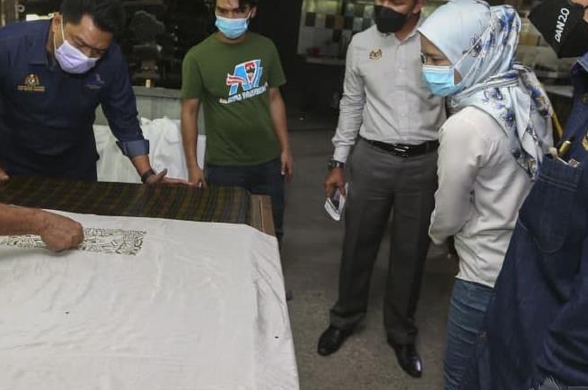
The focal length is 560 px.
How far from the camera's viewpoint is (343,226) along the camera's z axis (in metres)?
4.75

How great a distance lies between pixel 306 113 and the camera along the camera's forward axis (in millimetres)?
9676

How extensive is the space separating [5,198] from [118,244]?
63 centimetres

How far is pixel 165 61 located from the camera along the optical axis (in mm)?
5163

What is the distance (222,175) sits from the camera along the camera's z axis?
9.96ft

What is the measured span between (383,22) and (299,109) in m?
7.54

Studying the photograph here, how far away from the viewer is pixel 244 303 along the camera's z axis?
152 centimetres

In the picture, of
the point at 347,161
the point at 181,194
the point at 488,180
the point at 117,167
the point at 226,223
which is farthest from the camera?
the point at 117,167

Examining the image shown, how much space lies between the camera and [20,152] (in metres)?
2.48

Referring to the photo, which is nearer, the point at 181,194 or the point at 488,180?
the point at 488,180

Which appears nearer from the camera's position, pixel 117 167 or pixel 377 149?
pixel 377 149

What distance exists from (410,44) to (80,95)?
4.82 feet

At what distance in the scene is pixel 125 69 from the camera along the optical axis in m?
2.54

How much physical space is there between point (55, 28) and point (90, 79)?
9.9 inches

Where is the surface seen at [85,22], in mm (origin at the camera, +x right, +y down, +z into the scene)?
(-830, -687, 2138)

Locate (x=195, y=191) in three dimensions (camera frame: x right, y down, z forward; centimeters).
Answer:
(-45, -2, 252)

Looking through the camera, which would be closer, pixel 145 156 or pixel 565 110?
pixel 145 156

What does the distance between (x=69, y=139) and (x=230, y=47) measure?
95cm

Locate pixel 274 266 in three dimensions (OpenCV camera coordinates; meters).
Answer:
(-0.07, 0.23, 1.83)

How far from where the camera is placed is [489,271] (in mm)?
1785

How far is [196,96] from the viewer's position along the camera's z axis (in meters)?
2.97

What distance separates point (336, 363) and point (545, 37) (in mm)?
2072

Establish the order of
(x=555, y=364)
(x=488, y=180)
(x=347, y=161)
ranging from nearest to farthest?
(x=555, y=364)
(x=488, y=180)
(x=347, y=161)
